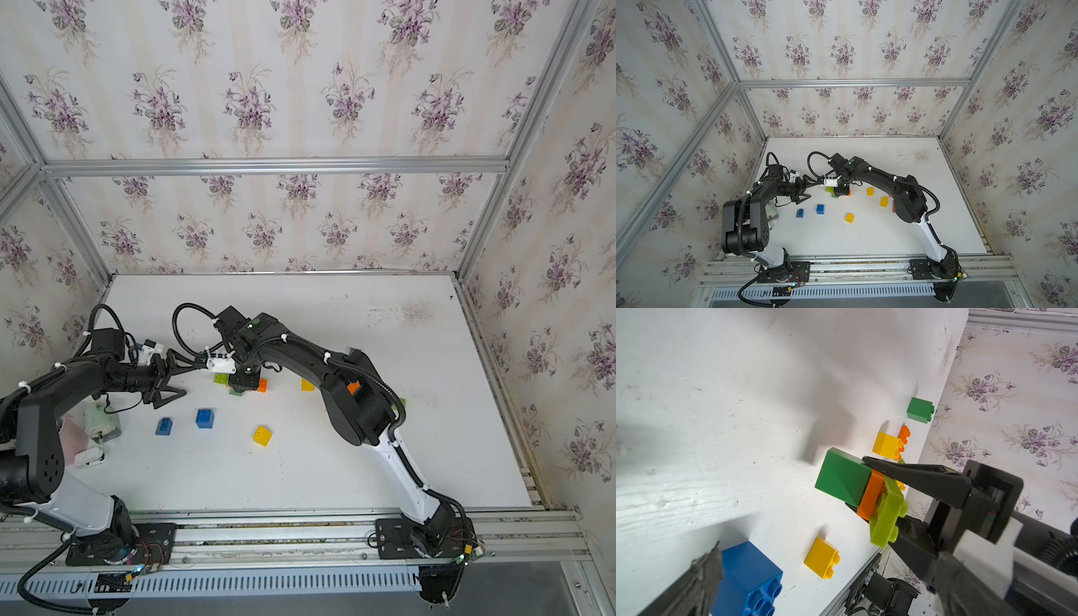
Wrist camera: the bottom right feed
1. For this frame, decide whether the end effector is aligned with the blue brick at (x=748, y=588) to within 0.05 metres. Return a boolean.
false
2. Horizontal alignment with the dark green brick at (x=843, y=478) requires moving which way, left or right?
right
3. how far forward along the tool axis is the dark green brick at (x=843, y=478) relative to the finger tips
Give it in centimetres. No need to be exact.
approximately 9 centimetres
